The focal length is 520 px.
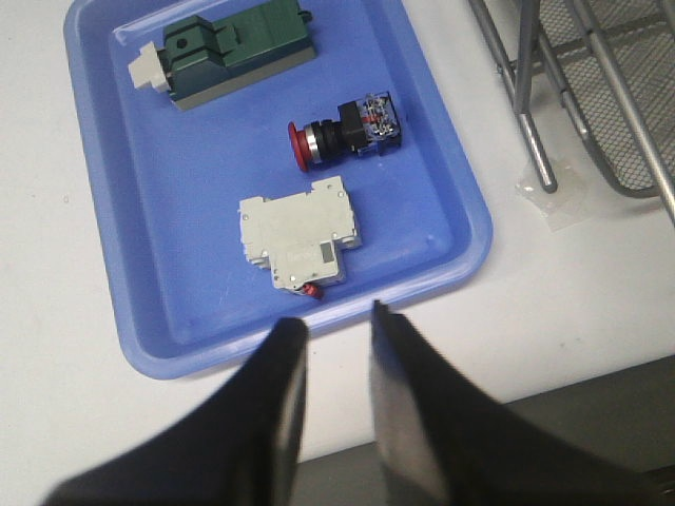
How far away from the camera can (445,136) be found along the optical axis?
0.35 m

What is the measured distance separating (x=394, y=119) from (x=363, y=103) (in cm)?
2.6

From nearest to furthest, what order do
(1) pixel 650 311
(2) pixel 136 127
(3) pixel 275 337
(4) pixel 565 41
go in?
(3) pixel 275 337
(1) pixel 650 311
(4) pixel 565 41
(2) pixel 136 127

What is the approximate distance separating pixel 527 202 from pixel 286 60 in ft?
0.70

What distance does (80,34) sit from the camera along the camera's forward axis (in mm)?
436

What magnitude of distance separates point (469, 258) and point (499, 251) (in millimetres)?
40

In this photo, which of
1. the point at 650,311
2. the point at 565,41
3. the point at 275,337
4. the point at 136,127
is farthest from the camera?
the point at 136,127

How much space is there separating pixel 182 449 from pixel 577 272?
334 millimetres

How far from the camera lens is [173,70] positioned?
1.263 ft

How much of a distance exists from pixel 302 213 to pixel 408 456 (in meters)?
0.27

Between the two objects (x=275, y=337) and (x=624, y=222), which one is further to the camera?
(x=624, y=222)

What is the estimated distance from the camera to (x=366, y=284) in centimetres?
36.3

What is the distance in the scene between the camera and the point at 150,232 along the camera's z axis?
1.333 feet

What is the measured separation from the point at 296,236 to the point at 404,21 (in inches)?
7.10

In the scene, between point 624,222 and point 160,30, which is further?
point 160,30

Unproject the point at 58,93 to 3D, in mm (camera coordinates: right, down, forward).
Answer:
(-247, -121, 461)

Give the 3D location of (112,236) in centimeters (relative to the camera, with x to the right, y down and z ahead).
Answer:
(-16.7, 0.5, 38.4)

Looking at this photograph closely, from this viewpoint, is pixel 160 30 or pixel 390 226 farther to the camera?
pixel 160 30

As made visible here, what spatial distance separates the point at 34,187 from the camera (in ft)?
1.45

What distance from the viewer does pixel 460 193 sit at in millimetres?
342

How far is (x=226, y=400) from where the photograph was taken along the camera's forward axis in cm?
8.0

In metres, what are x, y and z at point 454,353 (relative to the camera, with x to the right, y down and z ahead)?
(0.078, 0.083, 0.347)

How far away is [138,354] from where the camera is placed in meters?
0.35
